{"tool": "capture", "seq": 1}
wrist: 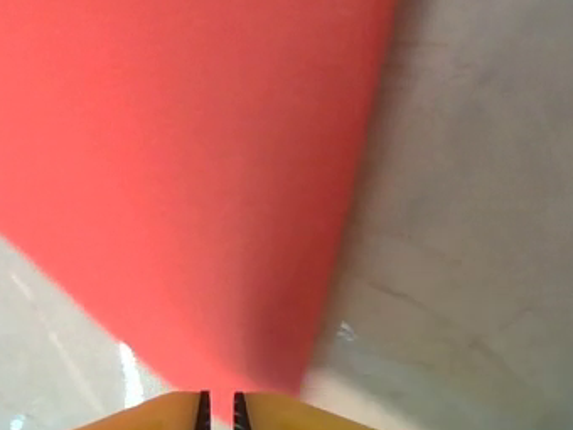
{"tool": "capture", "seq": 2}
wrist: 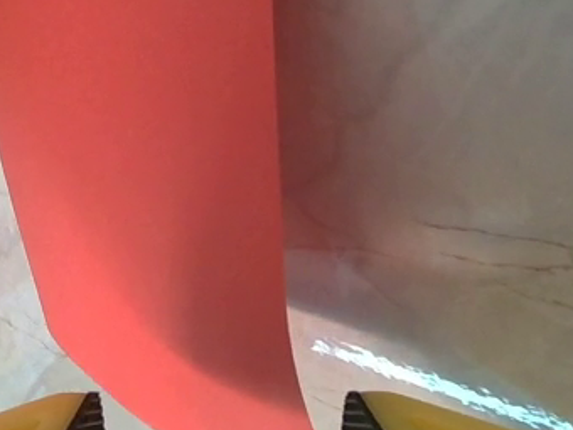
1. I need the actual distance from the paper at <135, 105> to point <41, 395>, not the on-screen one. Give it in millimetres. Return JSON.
{"estimate_mm": 157}
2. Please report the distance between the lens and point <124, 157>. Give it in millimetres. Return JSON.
{"estimate_mm": 119}
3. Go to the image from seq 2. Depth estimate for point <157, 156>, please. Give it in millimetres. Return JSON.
{"estimate_mm": 113}
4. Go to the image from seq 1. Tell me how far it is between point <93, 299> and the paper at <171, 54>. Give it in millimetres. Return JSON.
{"estimate_mm": 62}
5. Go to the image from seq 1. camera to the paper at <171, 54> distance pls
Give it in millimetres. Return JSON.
{"estimate_mm": 83}
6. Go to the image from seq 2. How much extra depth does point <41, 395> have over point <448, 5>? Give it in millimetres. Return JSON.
{"estimate_mm": 157}
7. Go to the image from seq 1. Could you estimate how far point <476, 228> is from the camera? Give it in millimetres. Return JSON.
{"estimate_mm": 76}
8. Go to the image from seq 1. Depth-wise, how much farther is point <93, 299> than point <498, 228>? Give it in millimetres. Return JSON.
{"estimate_mm": 53}
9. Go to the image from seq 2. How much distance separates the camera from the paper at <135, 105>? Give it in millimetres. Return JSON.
{"estimate_mm": 110}
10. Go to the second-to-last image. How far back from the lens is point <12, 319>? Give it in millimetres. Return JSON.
{"estimate_mm": 155}
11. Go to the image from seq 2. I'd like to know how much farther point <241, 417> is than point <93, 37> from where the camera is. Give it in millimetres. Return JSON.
{"estimate_mm": 30}
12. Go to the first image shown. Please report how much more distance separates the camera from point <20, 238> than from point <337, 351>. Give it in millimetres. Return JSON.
{"estimate_mm": 36}
